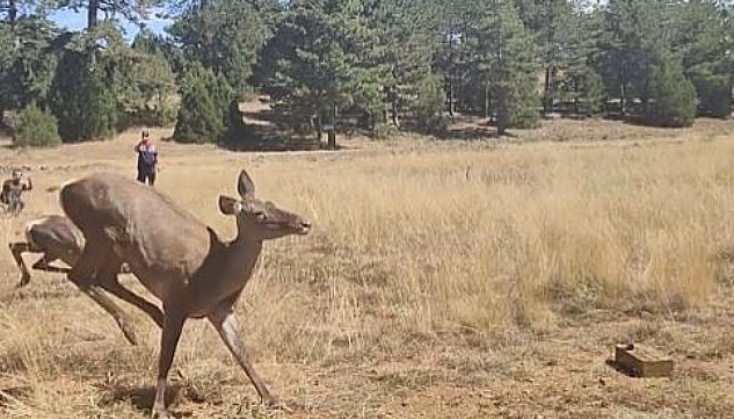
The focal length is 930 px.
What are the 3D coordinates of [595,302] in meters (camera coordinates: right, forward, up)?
(2.16, 8.86, -0.88)

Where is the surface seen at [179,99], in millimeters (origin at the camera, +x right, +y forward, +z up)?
(-12064, 59845, 7074)

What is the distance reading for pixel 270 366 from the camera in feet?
22.4

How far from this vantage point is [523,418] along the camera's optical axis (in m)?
5.68

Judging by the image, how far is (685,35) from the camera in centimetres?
7735

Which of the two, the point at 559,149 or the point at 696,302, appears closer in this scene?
the point at 696,302

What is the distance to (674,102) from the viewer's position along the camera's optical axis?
67.2 metres

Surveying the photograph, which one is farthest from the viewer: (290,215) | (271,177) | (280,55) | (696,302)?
(280,55)

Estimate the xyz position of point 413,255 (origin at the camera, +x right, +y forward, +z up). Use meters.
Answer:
(0.56, 11.31, -0.56)

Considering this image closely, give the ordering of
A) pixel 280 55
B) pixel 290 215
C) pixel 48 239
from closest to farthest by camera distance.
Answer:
pixel 290 215 < pixel 48 239 < pixel 280 55

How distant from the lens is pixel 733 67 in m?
76.8

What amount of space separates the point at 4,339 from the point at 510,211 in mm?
7588

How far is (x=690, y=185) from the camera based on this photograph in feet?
53.4

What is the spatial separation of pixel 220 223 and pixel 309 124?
4266 centimetres

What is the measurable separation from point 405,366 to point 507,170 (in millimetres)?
17759

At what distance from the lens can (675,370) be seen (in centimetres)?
664

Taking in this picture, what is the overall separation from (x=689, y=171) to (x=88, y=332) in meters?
14.5

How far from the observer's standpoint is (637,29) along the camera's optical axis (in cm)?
7612

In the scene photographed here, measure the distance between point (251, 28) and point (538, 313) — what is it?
6807 centimetres

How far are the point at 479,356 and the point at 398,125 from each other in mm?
57001

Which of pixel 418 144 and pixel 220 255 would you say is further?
pixel 418 144

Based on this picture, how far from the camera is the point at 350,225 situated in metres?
13.4

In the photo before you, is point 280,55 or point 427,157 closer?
point 427,157
